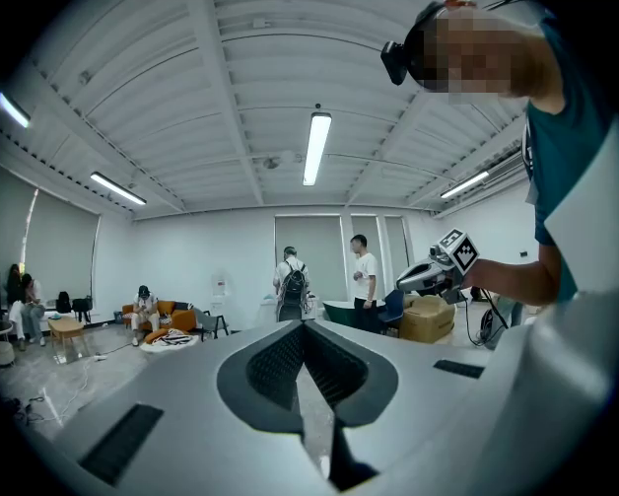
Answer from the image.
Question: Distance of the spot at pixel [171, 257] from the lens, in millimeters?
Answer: 2886 millimeters

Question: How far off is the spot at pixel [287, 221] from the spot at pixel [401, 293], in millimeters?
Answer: 2845 millimeters

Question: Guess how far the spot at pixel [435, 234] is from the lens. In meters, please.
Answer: 3.905 meters

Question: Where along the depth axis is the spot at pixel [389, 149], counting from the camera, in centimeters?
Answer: 173.2 centimeters

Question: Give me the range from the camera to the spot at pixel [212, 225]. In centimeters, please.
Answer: 316.5 centimeters

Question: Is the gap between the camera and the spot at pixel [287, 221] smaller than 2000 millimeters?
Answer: no

